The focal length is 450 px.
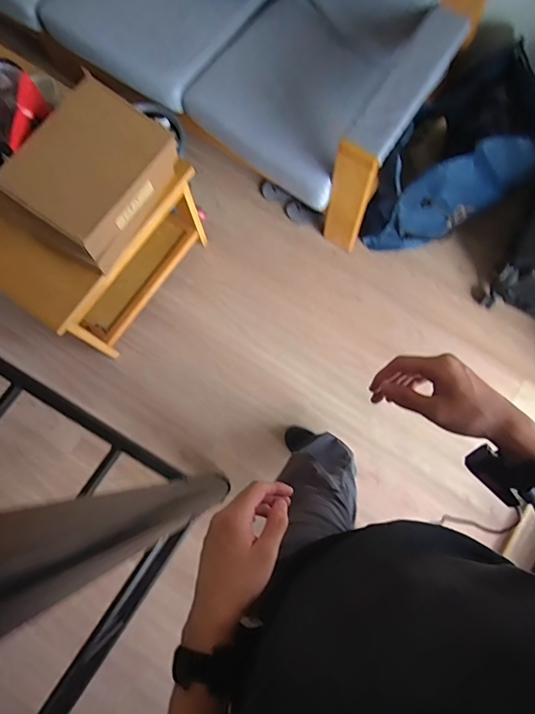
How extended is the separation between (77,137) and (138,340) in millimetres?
765

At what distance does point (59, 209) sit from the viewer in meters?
1.086

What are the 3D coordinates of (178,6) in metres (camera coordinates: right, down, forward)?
(-0.302, -1.197, 1.599)

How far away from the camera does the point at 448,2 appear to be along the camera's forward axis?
4.270ft

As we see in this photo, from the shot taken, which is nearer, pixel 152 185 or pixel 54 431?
pixel 152 185

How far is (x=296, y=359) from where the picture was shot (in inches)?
65.47

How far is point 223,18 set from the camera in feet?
5.163

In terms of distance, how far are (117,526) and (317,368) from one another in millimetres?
1120

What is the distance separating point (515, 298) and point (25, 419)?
1.756 metres

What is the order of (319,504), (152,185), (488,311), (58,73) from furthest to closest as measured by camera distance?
(58,73)
(488,311)
(152,185)
(319,504)

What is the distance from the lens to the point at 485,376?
1578mm

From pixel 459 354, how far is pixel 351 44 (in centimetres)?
109.3

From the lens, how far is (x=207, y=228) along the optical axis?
174.8 cm

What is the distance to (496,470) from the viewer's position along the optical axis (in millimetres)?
479

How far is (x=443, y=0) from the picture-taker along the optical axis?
130.3 centimetres

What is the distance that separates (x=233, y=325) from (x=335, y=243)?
0.507 m

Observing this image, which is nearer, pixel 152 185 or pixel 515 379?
pixel 152 185

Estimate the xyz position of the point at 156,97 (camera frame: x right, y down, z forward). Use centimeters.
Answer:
(-37.0, -87.2, 156.8)

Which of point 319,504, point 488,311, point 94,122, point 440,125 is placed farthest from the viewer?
point 488,311

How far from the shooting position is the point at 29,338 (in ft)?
5.402

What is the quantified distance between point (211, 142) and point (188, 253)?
0.404 metres

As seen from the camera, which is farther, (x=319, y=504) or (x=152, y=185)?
(x=152, y=185)

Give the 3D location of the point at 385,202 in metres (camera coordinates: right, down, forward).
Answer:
(0.416, -0.537, 1.570)
